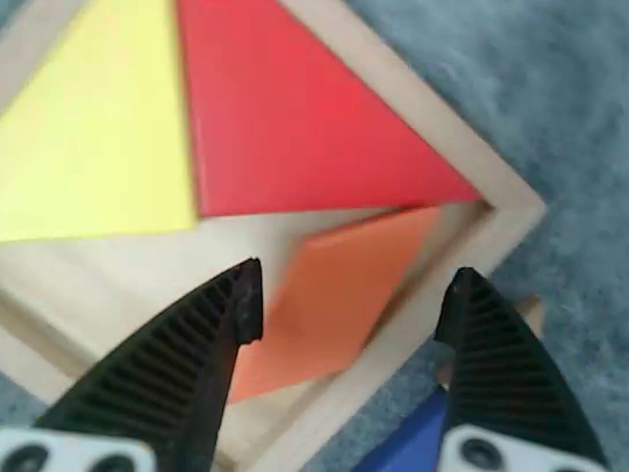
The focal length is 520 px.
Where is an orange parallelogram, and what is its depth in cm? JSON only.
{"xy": [336, 295], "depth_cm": 13.1}
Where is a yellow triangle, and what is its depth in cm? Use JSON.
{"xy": [91, 158], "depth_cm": 12.2}
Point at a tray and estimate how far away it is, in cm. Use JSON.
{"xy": [510, 219], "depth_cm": 13.1}
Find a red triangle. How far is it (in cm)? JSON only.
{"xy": [277, 112], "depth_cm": 12.2}
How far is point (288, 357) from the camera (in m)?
0.133
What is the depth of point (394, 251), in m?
0.130
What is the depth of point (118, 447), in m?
0.072
